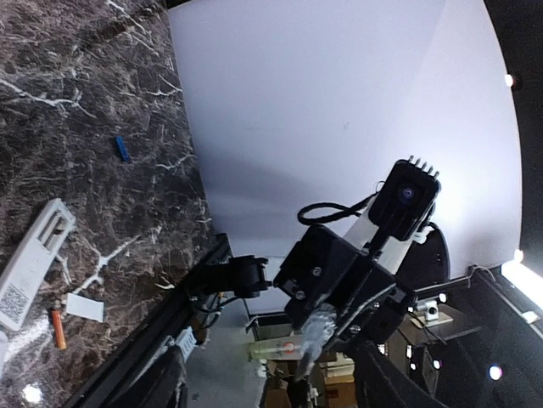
**how far away is the spot at pixel <151, 110> from the camera in this shot
[centimeters] Return JSON.**
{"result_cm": 53.4}

**Which is the more distant of the spot at pixel <428, 233> and the spot at pixel <279, 224>? Return JSON.**
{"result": "spot at pixel <279, 224>"}

**Report the point-to-point distance between the spot at pixel <265, 229> and the spot at pixel <334, 239>. [centimeters] Return JSON.**
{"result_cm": 62.3}

**Next: the spot at pixel <334, 239> or the spot at pixel <364, 93>, which is closer to the camera? Return JSON.**
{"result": "spot at pixel <334, 239>"}

**Report the depth value at the spot at pixel <265, 229>. [centimeters] Return JSON.**
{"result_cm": 82.1}

**Measure the spot at pixel <428, 233> to the spot at pixel <279, 224>, straight line. [centimeters] Return JSON.**
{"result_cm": 56.8}

